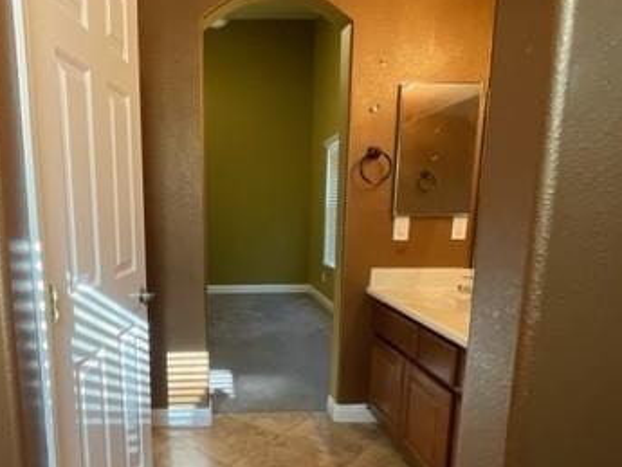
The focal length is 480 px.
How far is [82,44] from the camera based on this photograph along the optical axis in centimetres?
136

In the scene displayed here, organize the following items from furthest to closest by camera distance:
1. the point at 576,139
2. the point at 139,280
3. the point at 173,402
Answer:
1. the point at 173,402
2. the point at 139,280
3. the point at 576,139

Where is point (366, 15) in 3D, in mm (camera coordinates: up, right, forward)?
(1092, 242, 2733)

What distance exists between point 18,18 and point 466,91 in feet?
7.67

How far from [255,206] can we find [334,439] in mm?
4363

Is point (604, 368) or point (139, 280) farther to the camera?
point (139, 280)

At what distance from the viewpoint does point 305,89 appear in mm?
6598

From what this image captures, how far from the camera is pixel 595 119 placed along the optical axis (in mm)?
780

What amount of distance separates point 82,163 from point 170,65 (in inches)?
55.6

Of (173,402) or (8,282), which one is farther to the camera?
(173,402)

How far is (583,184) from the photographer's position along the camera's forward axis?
784mm

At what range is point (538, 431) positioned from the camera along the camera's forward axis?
806 mm

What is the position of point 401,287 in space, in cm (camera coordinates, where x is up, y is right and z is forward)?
(-32, 48, 285)

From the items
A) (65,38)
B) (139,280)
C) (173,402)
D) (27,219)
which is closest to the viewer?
(27,219)

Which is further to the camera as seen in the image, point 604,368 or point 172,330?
point 172,330

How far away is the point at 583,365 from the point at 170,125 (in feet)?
7.46

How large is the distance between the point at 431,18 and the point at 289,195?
13.3 ft

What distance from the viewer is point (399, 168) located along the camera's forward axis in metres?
2.80

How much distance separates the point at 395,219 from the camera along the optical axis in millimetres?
2833

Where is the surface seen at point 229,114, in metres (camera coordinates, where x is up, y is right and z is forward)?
(1.52, -1.12, 6.45)

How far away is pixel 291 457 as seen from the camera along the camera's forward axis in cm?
243

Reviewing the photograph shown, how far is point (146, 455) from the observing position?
1837mm

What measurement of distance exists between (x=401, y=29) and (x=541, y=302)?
7.52 feet
